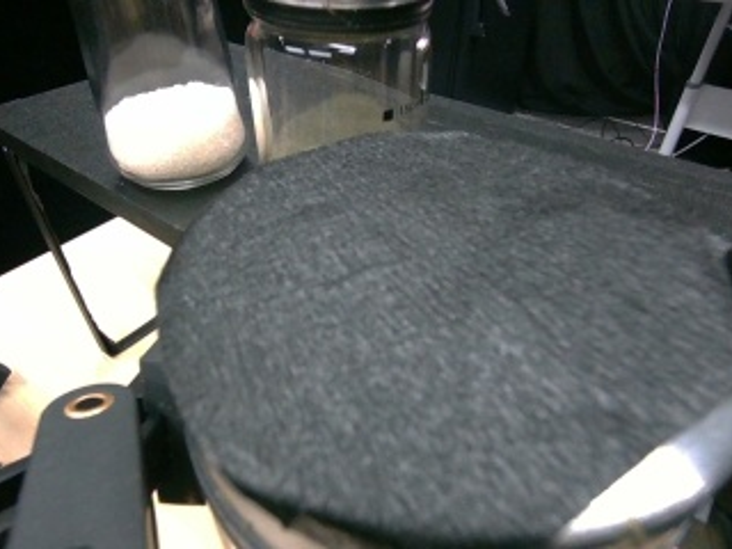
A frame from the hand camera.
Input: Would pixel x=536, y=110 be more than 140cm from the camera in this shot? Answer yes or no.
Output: yes
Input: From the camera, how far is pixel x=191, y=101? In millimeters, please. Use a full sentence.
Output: From where the picture was taken, pixel x=191, y=101 is about 207mm away.
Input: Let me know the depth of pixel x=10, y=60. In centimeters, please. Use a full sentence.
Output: Relative to the camera, pixel x=10, y=60 sits at a depth of 99.7cm.
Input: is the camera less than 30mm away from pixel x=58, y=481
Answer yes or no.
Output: no
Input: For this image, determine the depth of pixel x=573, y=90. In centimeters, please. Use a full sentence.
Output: The camera sees pixel x=573, y=90 at a depth of 204.4cm.
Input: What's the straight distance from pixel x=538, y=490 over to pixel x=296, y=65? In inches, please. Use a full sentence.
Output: The distance from pixel x=538, y=490 to pixel x=296, y=65 is 4.9in.
